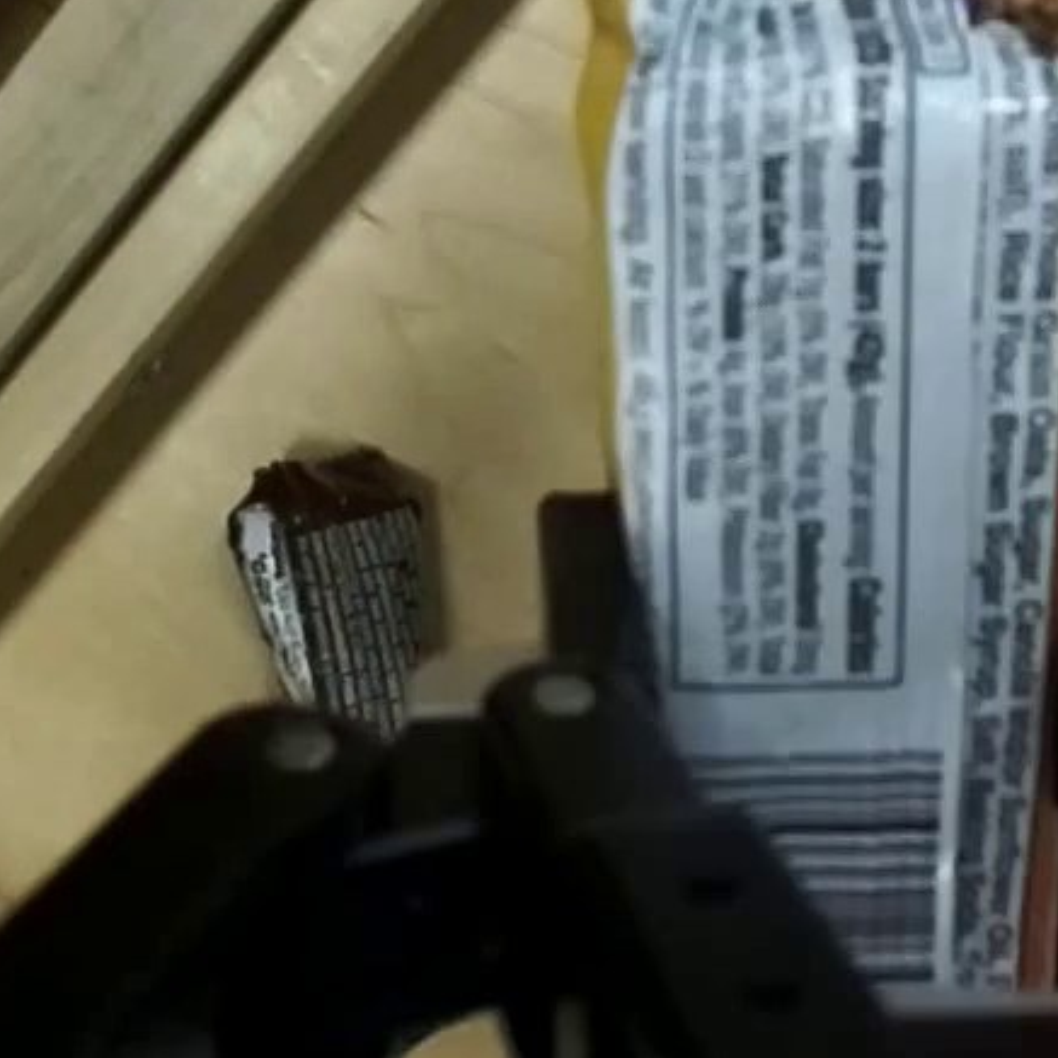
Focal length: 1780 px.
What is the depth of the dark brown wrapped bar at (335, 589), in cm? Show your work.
True size ≈ 3.9 cm
Endpoints: (245, 589), (439, 589)
Apparent size = 439 − 245 = 194 px
Distance = focal length × true size / apparent size = 1780 × 3.9 / 194 = 35.8 cm
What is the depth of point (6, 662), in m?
0.363
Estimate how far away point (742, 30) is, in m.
0.135
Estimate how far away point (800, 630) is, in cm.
14.7
